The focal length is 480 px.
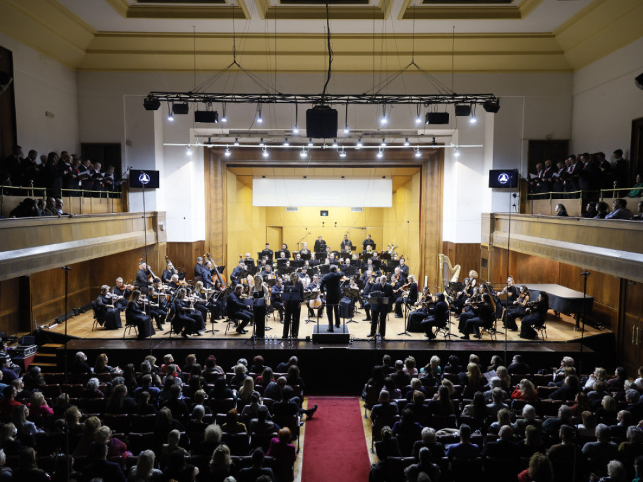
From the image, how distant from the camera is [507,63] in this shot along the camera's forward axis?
13.9m

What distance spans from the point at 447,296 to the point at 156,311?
723 centimetres

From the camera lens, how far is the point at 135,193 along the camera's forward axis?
14417 millimetres

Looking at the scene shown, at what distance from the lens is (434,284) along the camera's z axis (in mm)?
15441

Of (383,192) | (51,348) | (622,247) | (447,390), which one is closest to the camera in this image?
(447,390)

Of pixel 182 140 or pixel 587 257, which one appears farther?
pixel 182 140

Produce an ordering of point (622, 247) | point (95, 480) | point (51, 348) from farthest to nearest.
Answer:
1. point (51, 348)
2. point (622, 247)
3. point (95, 480)

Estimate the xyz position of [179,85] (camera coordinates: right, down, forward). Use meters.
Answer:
(-4.25, -4.66, 14.40)

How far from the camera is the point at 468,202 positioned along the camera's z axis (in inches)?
580

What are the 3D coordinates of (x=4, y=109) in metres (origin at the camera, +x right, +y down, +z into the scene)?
(-7.32, -3.05, 11.10)

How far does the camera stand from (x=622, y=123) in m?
11.7

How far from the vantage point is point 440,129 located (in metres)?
14.7

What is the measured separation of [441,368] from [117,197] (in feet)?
34.6

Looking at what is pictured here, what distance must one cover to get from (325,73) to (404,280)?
21.8 ft

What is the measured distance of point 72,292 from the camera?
43.9 feet

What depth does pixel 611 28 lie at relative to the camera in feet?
37.0

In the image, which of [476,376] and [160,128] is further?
[160,128]

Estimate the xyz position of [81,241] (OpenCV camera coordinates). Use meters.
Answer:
(-5.16, 0.02, 10.31)

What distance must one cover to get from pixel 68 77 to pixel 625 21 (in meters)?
14.5

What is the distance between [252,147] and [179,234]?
3.64 meters

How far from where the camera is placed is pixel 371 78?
14.4m

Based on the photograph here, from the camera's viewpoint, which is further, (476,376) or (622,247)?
(622,247)

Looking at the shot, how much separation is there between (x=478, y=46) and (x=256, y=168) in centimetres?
802
